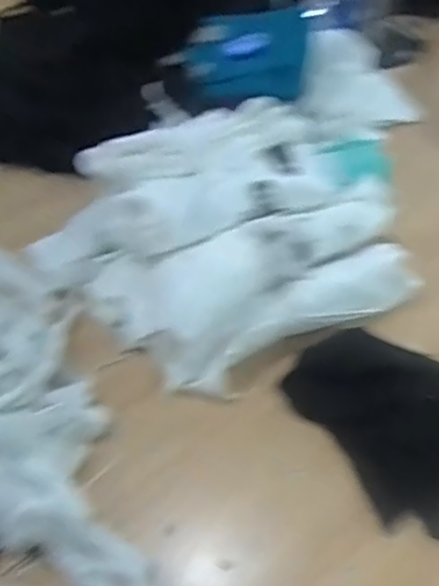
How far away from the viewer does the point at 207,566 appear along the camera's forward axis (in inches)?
20.84

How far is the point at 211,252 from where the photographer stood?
63.9cm

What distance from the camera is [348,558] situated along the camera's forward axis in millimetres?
515

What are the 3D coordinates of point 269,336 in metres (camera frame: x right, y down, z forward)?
(0.056, 0.050, 0.649)

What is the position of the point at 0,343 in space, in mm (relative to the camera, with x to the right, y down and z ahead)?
(-231, 59, 702)

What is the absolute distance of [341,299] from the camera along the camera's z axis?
67.2 centimetres

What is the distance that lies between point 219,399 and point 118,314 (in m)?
0.140

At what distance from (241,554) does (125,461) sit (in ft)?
0.522

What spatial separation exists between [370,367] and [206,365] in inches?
6.85

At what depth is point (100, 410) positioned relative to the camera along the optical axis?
659 millimetres

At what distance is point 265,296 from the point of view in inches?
25.40

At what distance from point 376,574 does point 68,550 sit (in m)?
0.277

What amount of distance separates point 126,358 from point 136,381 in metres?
0.050

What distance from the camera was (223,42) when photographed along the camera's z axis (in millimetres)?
957

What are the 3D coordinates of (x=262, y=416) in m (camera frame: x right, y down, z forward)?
(0.047, 0.132, 0.625)

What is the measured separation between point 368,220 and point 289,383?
9.05 inches

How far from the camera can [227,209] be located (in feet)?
2.122

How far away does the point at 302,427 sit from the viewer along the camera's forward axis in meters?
0.605
